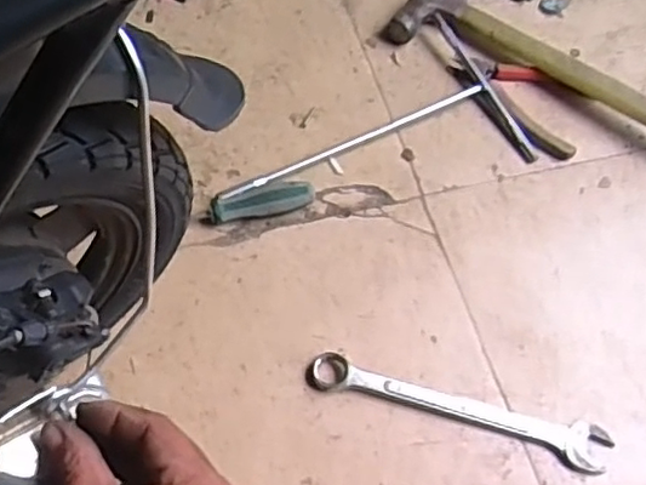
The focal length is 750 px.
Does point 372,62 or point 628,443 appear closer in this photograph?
point 628,443

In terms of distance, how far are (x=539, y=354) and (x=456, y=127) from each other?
0.234 meters

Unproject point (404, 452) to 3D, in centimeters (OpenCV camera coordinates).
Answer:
(6.3, 16.9, 61.9)

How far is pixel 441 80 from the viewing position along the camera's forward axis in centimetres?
78.7

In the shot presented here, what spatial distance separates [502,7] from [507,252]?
297 millimetres

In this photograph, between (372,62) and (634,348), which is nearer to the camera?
(634,348)

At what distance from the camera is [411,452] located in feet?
2.034

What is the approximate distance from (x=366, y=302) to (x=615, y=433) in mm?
221

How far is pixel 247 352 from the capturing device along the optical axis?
0.637 m

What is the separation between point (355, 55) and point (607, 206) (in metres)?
0.284

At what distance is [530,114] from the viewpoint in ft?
2.573

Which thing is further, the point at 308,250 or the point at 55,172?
the point at 308,250

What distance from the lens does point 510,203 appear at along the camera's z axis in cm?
73.8

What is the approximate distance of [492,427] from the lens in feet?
2.116

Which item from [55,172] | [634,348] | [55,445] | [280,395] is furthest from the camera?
[634,348]

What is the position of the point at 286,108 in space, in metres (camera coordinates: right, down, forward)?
(-0.038, -0.135, 0.754)

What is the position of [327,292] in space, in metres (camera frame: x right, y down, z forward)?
(0.002, 0.044, 0.671)

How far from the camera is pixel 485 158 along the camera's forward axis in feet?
2.477

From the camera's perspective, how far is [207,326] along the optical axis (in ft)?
2.106

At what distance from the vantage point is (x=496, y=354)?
0.672m

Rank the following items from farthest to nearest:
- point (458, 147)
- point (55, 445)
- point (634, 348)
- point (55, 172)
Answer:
1. point (458, 147)
2. point (634, 348)
3. point (55, 445)
4. point (55, 172)

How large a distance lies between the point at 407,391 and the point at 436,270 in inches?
4.69

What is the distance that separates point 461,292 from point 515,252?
0.216 ft
